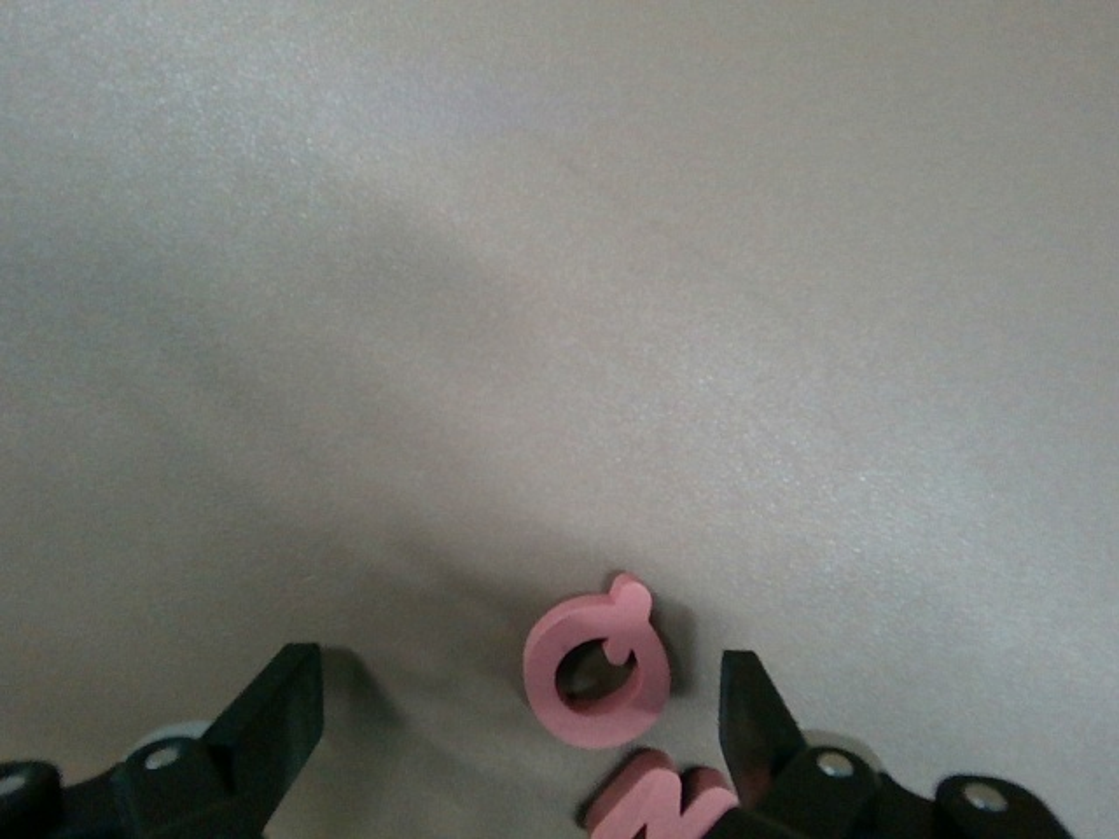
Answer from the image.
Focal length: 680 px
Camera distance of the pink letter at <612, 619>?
I'd say 14.4 cm.
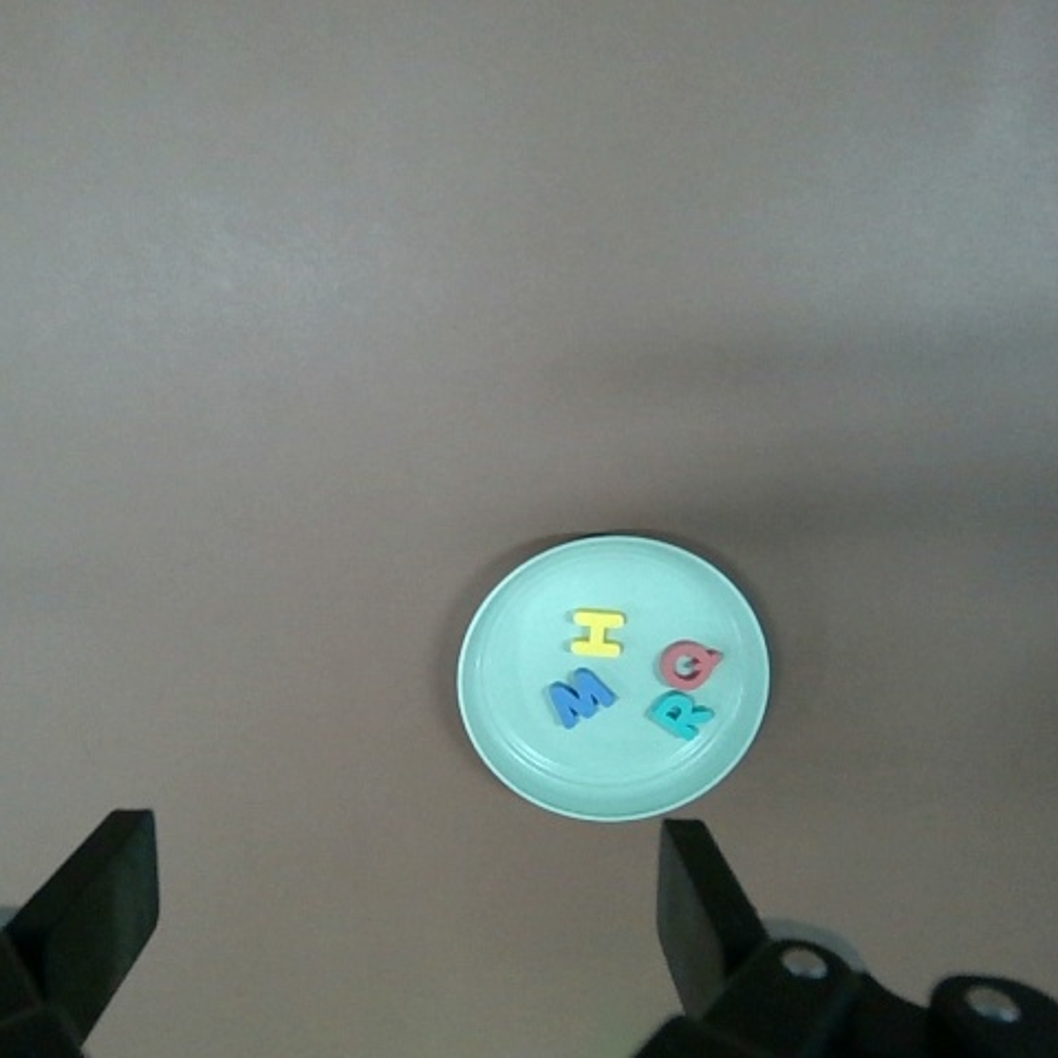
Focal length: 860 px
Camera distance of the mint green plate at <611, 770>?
I'd say 58.7 cm.
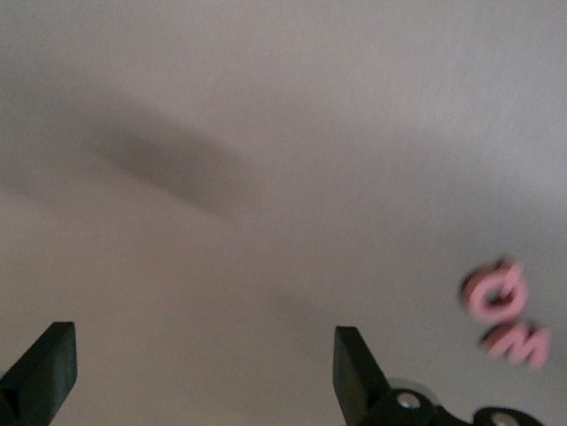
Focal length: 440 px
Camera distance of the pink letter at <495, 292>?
I'd say 26.3 cm.
